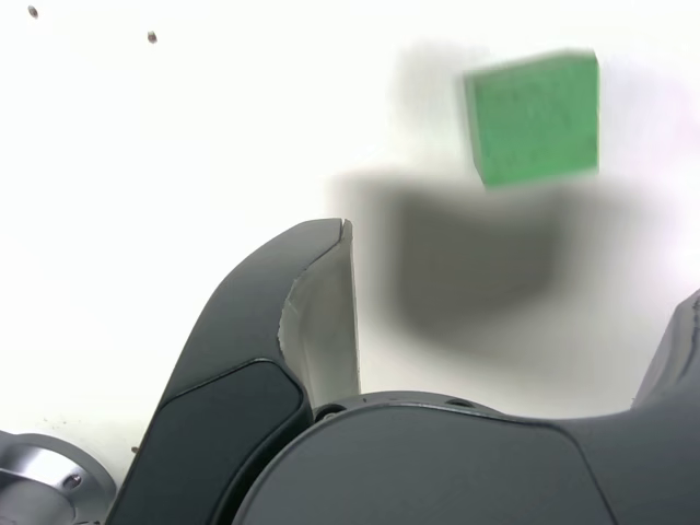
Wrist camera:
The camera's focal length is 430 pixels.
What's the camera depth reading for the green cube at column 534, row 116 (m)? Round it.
0.15 m
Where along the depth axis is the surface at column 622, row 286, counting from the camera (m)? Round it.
0.22 m
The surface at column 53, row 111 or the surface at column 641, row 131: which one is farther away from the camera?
the surface at column 53, row 111
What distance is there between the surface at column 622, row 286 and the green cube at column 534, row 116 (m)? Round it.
0.12 m
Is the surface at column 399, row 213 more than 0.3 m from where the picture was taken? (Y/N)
N
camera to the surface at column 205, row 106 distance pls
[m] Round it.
0.21 m
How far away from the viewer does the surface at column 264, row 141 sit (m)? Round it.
0.21 m
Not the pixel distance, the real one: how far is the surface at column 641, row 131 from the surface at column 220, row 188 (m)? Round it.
0.20 m
